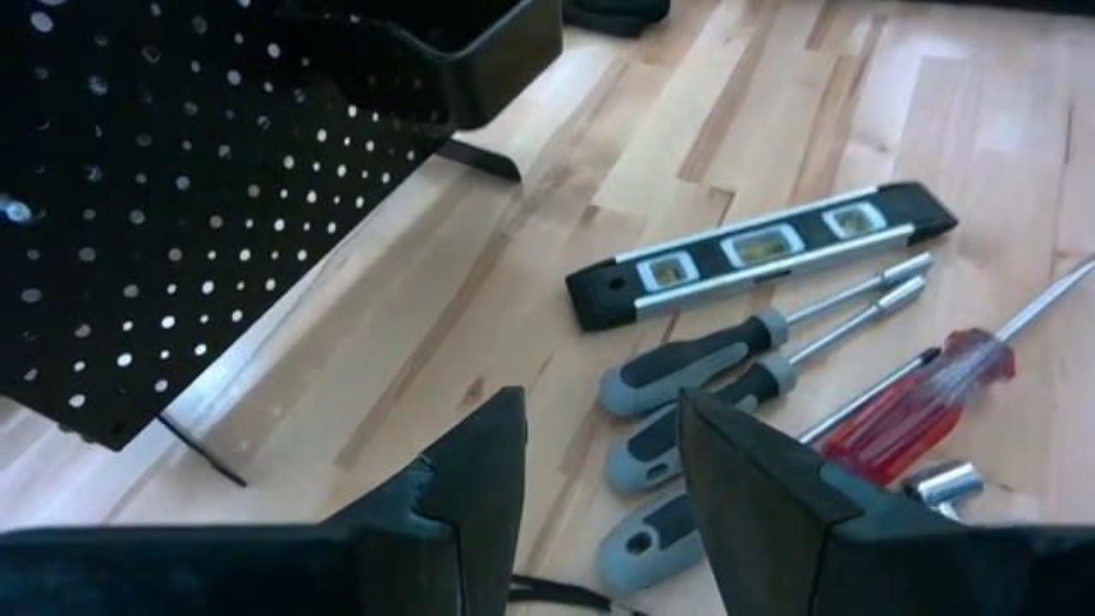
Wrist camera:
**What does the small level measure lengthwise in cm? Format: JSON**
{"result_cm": 22.8}

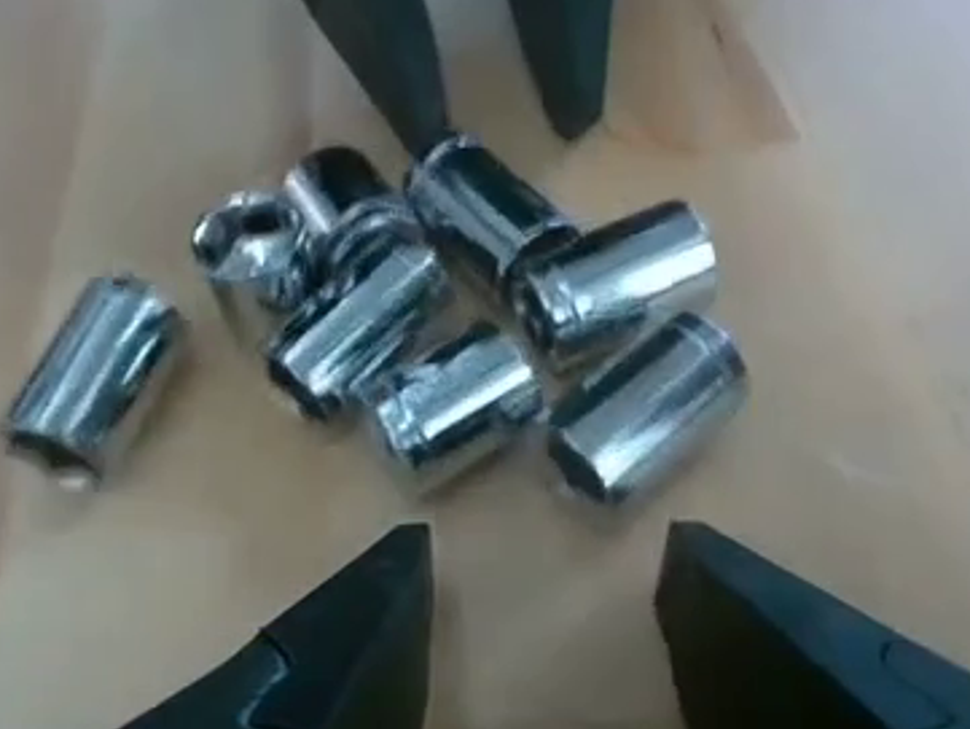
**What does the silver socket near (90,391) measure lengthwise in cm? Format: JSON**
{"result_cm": 2.8}

